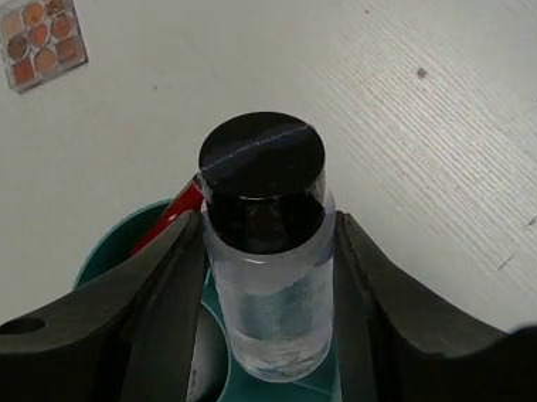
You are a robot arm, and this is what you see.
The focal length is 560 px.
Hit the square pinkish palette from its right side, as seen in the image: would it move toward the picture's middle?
No.
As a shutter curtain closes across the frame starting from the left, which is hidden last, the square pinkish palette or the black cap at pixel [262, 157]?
The black cap.
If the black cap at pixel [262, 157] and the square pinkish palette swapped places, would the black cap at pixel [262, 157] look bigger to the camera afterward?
No.
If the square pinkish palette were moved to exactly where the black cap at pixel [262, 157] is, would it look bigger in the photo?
Yes.
